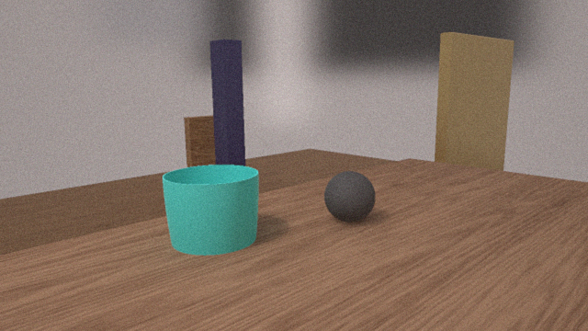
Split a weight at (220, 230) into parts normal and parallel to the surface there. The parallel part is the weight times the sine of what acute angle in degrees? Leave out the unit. 85
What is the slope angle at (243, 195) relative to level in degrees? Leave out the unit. 88
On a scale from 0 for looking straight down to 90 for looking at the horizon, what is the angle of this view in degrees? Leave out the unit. 79
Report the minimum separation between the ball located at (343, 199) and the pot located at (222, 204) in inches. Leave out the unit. 4
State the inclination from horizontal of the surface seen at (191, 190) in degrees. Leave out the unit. 89
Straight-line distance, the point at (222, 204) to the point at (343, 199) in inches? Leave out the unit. 6
